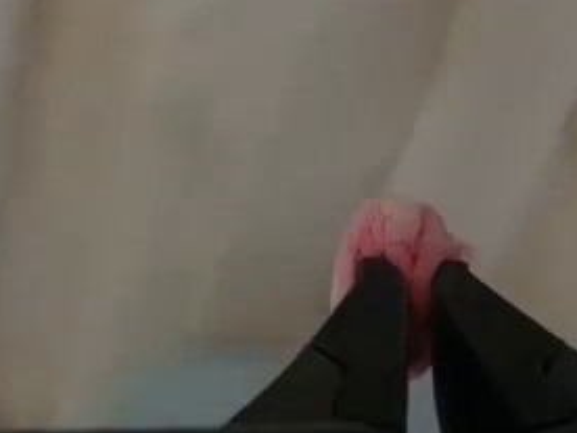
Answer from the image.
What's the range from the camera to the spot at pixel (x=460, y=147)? Approx. 0.221 metres
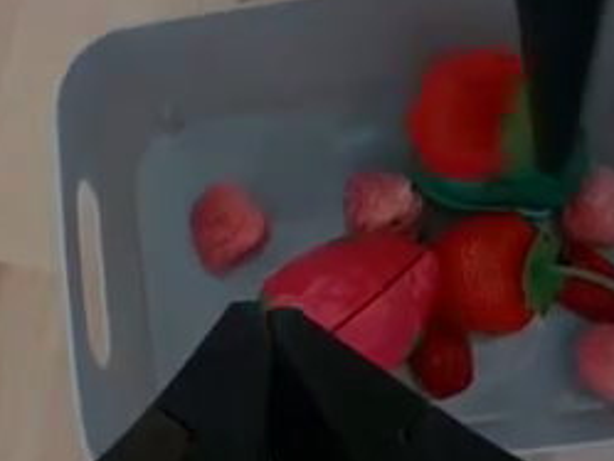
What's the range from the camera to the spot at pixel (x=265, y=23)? Approx. 0.246 metres
